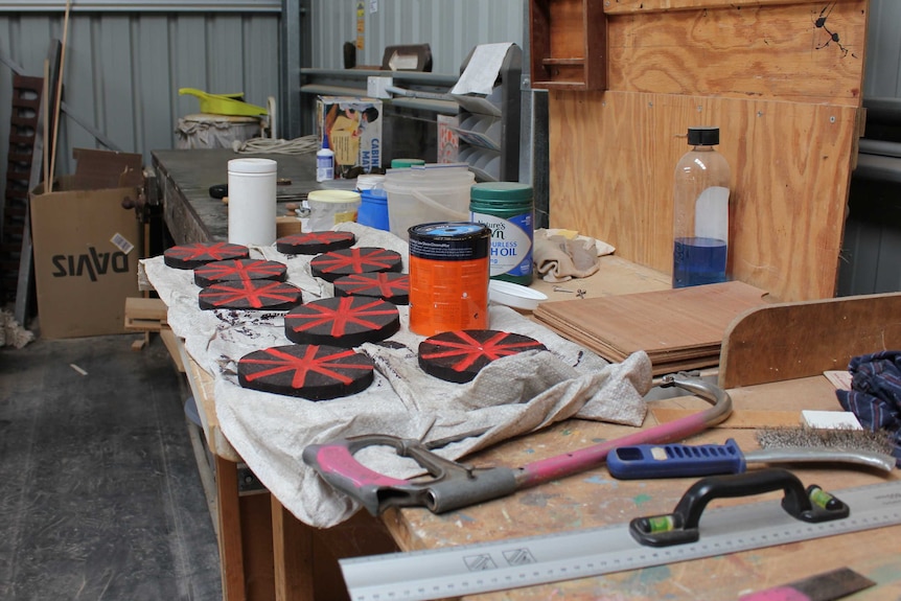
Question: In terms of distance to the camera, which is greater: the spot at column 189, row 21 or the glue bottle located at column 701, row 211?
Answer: That would be the spot at column 189, row 21.

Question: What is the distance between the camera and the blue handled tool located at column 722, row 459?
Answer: Its depth is about 1.50 metres.

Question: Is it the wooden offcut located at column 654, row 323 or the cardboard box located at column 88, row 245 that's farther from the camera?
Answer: The cardboard box is deeper.

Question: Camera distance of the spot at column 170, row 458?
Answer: The spot at column 170, row 458 sits about 3.65 metres away.

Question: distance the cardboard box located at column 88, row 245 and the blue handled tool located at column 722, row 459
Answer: approx 3.68 metres

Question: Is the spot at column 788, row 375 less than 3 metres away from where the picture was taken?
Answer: yes

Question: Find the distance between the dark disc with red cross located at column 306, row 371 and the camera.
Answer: Estimated at 1.72 metres.

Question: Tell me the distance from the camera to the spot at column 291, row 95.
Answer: The spot at column 291, row 95 sits about 5.91 metres away.

